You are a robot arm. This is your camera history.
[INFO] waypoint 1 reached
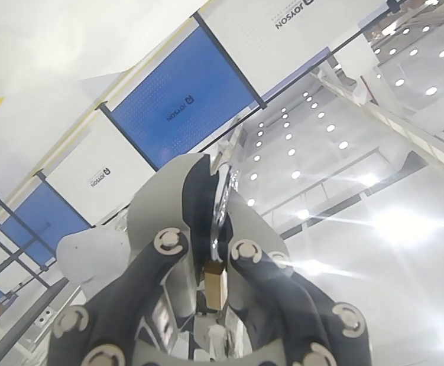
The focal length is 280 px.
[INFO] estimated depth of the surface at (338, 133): 7.20 meters
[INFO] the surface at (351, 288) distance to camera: 5.52 meters
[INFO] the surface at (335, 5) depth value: 2.45 meters
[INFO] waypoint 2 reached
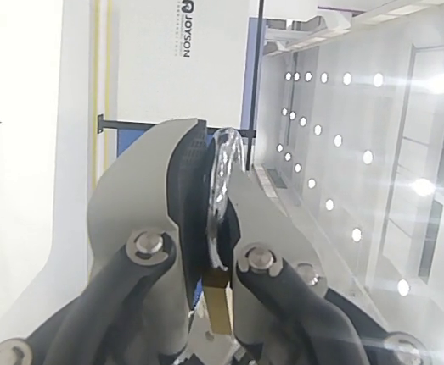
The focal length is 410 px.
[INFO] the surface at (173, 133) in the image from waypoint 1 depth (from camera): 3.27 meters
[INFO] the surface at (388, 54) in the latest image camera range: 6.73 meters
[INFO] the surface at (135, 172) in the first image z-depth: 3.65 meters
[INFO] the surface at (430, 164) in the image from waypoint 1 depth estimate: 5.89 meters
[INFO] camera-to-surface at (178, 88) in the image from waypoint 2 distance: 2.94 meters
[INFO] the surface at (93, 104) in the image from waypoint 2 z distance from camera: 2.97 meters
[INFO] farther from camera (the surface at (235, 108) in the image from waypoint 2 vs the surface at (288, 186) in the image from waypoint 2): The surface at (288, 186) in the image from waypoint 2
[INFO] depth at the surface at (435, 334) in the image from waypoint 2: 5.59 meters
